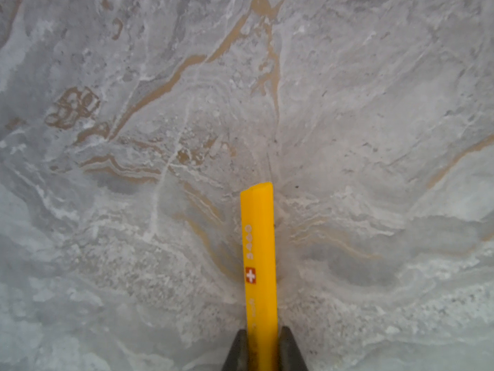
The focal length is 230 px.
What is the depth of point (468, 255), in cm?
9.8
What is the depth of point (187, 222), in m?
0.10
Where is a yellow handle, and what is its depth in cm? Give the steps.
Pixel: (257, 197)
Edge pixels: (245, 296), (276, 295)
Apparent size = √((276 − 245)² + (296 − 295)²) = 31 px
True size ≈ 1.1 cm
Depth = focal length × true size / apparent size = 230 × 1.1 / 31 = 8.2 cm
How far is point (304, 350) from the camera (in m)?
0.10
